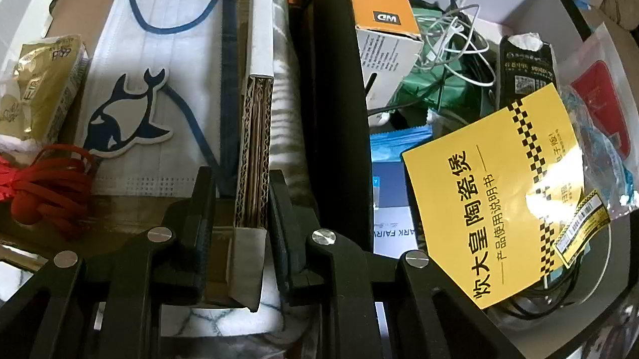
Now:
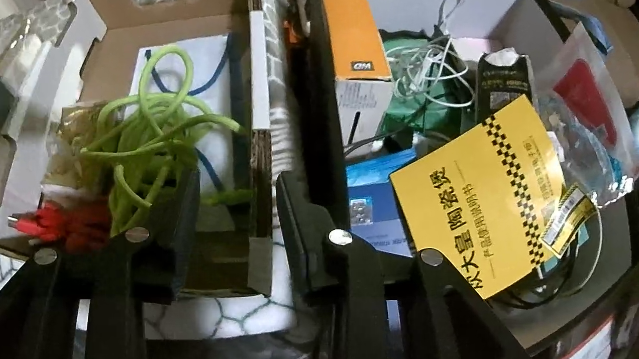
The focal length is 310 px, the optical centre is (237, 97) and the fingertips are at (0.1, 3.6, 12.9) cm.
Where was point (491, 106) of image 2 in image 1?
[515, 90]
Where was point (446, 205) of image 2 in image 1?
[464, 195]
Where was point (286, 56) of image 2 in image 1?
[287, 9]
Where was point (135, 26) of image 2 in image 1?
out of view
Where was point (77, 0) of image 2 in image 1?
out of view
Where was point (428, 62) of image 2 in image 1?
[451, 31]
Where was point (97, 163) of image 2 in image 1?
[49, 109]
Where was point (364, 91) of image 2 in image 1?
[387, 48]
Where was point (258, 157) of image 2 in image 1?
[253, 114]
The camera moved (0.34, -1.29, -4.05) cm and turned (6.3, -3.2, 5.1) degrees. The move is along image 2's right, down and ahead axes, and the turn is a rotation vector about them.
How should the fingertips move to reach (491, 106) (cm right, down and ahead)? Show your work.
In image 1: (515, 90)
Lens distortion: too large to triangulate
Depth ≈ 17.7 cm
Right of the camera ≈ 19.3 cm
Down from the camera ≈ 0.7 cm
From the fingertips = (right, down, depth) - fingertips = (19.3, 0.7, 17.7) - (0.1, 3.6, 12.9) = (19.2, -2.9, 4.8) cm
Is that point where the fingertips would close? no
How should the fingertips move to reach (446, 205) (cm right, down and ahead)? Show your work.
In image 1: (464, 195)
Lens distortion: too large to triangulate
Depth ≈ 16.2 cm
Right of the camera ≈ 13.9 cm
Down from the camera ≈ 7.1 cm
From the fingertips = (right, down, depth) - fingertips = (13.9, 7.1, 16.2) - (0.1, 3.6, 12.9) = (13.8, 3.5, 3.3) cm
Is that point where the fingertips would close? no
